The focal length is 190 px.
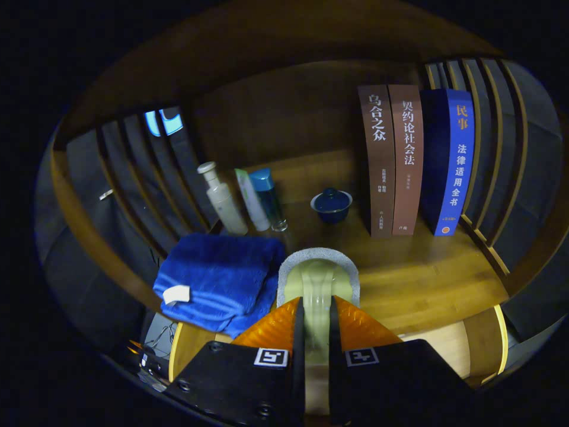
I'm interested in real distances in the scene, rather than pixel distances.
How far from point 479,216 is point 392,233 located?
0.529 feet

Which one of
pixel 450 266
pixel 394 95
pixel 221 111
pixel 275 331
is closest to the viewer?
pixel 275 331

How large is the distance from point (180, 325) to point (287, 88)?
52.8 centimetres

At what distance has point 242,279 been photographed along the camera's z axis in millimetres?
224

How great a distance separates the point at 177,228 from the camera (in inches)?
13.13

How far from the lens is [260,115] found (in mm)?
359

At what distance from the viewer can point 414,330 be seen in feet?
0.47

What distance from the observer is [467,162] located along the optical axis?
159 mm

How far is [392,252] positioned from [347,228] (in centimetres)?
10.2

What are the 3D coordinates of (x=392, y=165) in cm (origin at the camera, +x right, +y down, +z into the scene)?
(13.5, -7.2, 21.3)

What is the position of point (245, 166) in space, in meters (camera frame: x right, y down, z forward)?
(-0.094, -0.125, 0.442)

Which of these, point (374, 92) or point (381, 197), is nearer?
point (374, 92)

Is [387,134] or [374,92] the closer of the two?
[374,92]

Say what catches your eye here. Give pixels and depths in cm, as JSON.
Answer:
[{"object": "wooden countertop", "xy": [426, 273], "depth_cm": 20.3}]

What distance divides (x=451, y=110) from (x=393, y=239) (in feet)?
0.82

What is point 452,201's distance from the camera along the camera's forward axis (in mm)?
203

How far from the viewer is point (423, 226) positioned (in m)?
0.28

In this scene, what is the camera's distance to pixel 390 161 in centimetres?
21.0
